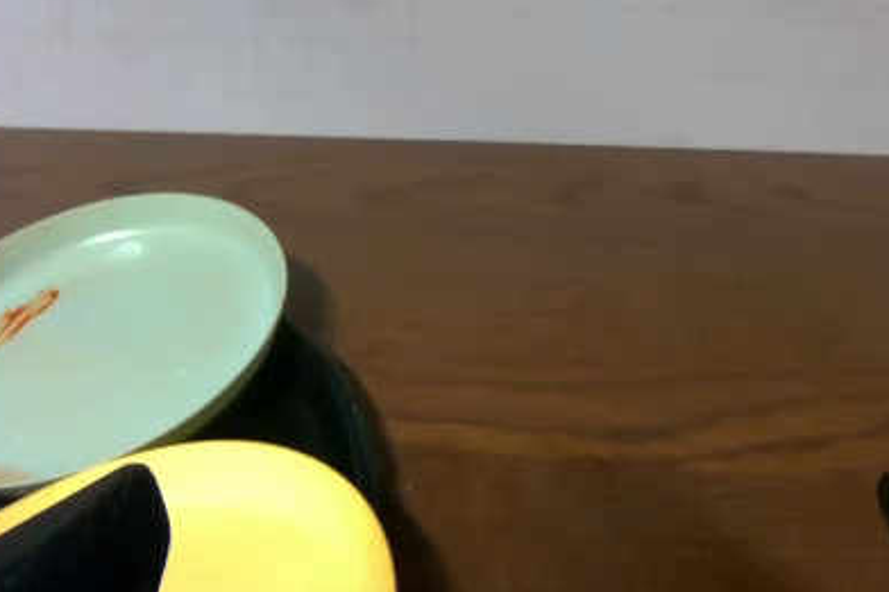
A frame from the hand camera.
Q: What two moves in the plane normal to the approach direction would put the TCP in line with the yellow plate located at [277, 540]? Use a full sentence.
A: Along its own axes, the gripper should go toward the yellow plate located at [277, 540] by 7.9 centimeters left and 12.7 centimeters down.
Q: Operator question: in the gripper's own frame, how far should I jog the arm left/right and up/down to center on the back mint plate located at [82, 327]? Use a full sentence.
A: In the end effector's frame, pointing the fingers straight at the back mint plate located at [82, 327] calls for a shift of 21.1 centimeters left and 11.8 centimeters down.
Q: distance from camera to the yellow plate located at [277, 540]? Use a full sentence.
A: In camera coordinates, the yellow plate located at [277, 540] has a depth of 25.2 centimeters.
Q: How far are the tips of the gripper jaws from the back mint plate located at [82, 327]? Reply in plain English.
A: Distance from the fingertips to the back mint plate located at [82, 327]: 34.0 centimeters.
